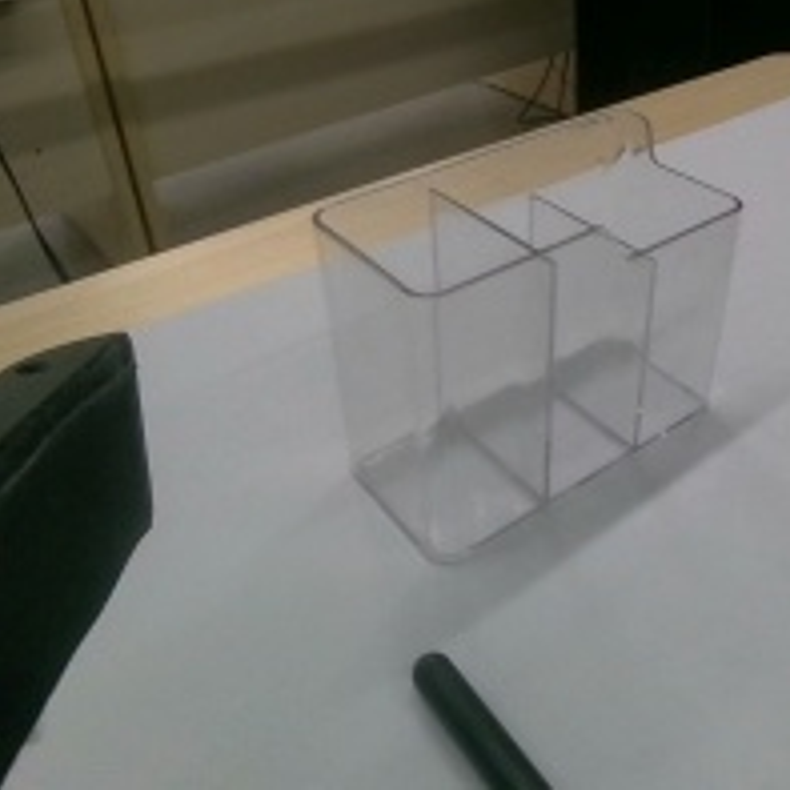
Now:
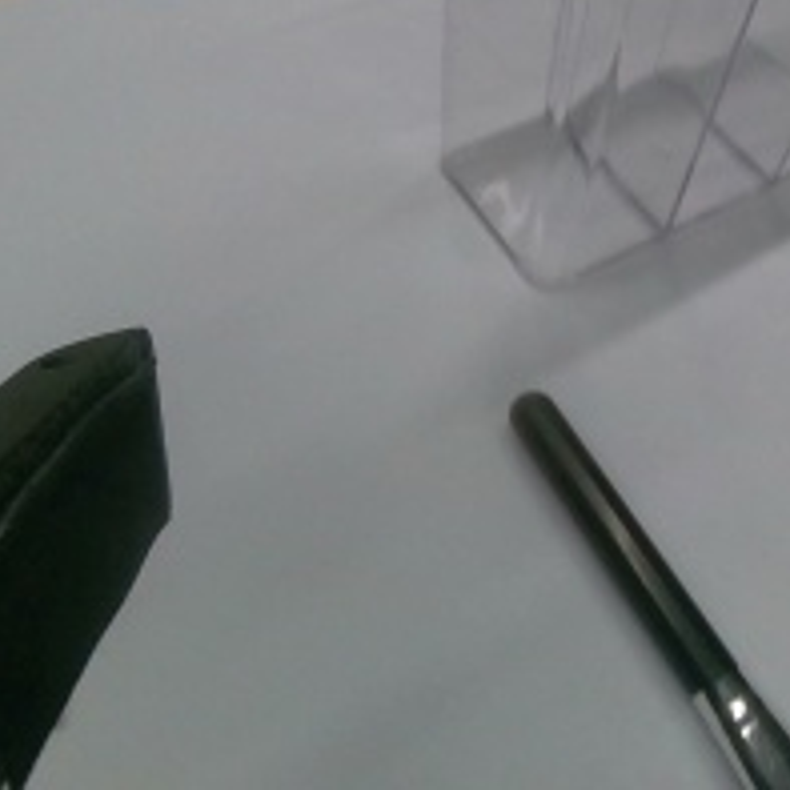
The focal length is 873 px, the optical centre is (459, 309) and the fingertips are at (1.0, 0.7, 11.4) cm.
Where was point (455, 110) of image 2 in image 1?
[357, 426]
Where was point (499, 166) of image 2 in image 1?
[398, 466]
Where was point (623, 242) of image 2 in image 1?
[510, 515]
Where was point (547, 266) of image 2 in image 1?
[444, 544]
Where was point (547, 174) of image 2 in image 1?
[436, 468]
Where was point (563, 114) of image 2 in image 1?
[438, 417]
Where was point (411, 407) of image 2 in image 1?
[326, 682]
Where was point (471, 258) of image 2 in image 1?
[380, 546]
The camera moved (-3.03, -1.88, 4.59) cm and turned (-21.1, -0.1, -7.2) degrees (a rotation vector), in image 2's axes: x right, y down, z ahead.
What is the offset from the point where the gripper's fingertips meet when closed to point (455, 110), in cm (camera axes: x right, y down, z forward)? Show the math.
In image 1: (357, 426)
Lens distortion: small
Corrected for the turn = (357, 426) rotated by (21.1, 0.1, 7.2) degrees = (363, 87)
Disparity in x = 363 - 455 = -92 px
Pixels from centre = 363 - 459 = -96 px
Depth = (focal length * move right - pixels from centre * move ahead) / disparity = (873 * (-3.03) - (-96) * 4.59) / (-92) = (-2645.19 - (-440.64)) / (-92) = -2204.55 / (-92) = 24.0 cm
Right of the camera = (x - centre x) * depth / focal length = (455 - 459) * 24.0 / 873 = -0.1 cm
Down from the camera = (y - centre y) * depth / focal length = (110 - 309) * 24.0 / 873 = -5.5 cm
From the fingertips = (right, down, depth) - fingertips = (-0.1, -5.5, 24.0) - (1.0, 0.7, 11.4) = (-1.1, -6.2, 12.6) cm
Between the fingers? no
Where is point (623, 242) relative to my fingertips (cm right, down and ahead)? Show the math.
In image 1: (510, 515)
Lens distortion: small
Corrected for the turn = (510, 515) rotated by (21.1, 0.1, 7.2) degrees = (505, 195)
Disparity in x = 505 - 623 = -118 px
Pixels from centre = 505 - 459 = 46 px
Depth = (focal length * move right - pixels from centre * move ahead) / disparity = (873 * (-3.03) - 46 * 4.59) / (-118) = (-2645.19 - 211.14) / (-118) = -2856.33 / (-118) = 24.2 cm
Right of the camera = (x - centre x) * depth / focal length = (623 - 459) * 24.2 / 873 = 4.5 cm
Down from the camera = (y - centre y) * depth / focal length = (242 - 309) * 24.2 / 873 = -1.9 cm
From the fingertips = (right, down, depth) - fingertips = (4.5, -1.9, 24.2) - (1.0, 0.7, 11.4) = (3.5, -2.6, 12.8) cm
Between the fingers? no
